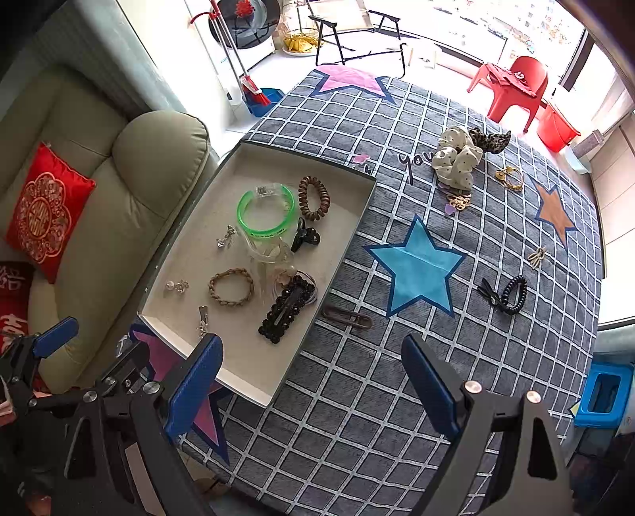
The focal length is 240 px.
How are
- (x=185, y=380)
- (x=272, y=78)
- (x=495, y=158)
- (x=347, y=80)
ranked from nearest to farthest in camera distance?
(x=185, y=380)
(x=495, y=158)
(x=347, y=80)
(x=272, y=78)

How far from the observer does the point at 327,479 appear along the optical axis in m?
0.221

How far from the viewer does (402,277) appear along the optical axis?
27.8cm

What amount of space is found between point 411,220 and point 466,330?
0.157m

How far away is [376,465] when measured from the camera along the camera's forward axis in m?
0.220

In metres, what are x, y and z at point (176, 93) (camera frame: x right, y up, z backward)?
(-0.538, 0.710, -0.671)

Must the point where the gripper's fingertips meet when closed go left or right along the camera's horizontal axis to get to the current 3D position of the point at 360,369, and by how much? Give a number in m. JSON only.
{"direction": "right", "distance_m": 0.054}

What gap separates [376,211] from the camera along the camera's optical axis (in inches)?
11.91

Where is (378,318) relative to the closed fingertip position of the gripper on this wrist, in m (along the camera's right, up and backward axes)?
(0.076, -0.018, -0.140)

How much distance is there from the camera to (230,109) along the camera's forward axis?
3.600 ft

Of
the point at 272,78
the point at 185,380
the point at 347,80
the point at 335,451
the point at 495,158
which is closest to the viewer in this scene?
the point at 185,380

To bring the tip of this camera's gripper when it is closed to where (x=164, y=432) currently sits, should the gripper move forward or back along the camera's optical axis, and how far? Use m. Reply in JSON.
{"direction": "back", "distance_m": 0.076}

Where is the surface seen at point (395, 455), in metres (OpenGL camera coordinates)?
(0.102, -0.224, -0.221)

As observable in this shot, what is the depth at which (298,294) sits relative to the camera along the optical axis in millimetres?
277

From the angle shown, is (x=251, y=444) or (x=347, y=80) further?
(x=347, y=80)

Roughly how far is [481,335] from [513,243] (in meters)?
0.152

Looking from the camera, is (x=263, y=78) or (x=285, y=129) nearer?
(x=285, y=129)

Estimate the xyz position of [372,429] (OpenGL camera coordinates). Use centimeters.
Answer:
(7.2, -18.4, -23.5)

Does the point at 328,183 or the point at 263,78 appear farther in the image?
the point at 263,78

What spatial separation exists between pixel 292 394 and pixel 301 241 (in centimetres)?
18.1

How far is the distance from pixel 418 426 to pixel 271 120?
0.514 metres

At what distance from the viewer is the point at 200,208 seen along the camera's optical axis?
0.310 meters

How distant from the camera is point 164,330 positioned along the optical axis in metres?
0.278

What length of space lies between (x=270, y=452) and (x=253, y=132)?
1.584 ft

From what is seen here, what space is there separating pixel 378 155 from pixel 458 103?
0.909 ft

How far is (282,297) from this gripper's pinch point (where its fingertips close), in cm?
15.0

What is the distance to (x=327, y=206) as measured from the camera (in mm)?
290
